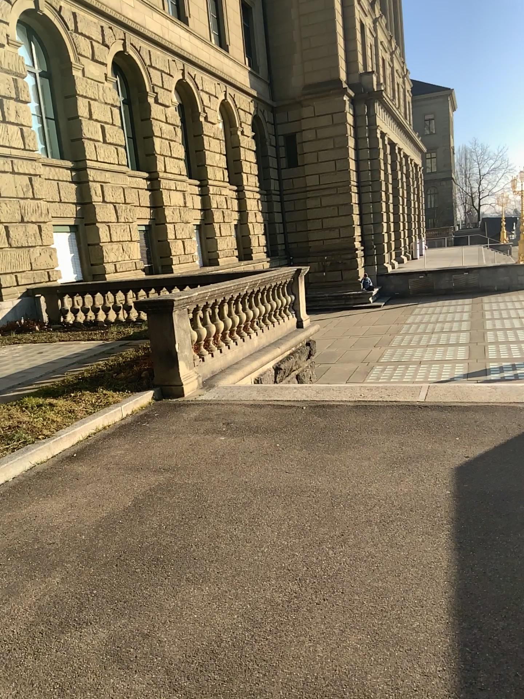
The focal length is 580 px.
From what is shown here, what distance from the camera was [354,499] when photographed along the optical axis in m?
3.40

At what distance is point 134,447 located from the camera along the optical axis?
4.82 metres

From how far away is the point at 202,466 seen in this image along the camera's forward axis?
13.6 feet

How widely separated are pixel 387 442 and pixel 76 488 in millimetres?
2231

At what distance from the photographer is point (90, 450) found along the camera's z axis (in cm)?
493

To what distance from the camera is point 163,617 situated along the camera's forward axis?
7.99 feet

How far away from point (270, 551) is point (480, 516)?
1.12 meters

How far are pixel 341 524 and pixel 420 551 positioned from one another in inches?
19.0

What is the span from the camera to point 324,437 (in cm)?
453

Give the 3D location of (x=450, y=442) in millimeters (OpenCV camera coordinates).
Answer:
(1349, 715, 4125)

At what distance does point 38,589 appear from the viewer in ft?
8.91

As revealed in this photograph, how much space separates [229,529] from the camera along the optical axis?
10.4ft

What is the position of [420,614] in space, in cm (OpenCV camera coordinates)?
(64, 109, 231)

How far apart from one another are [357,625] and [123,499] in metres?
1.90

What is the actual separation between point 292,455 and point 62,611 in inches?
79.8

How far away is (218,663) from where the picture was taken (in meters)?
2.13

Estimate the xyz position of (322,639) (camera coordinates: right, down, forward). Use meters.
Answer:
(0.24, 1.14, 2.23)
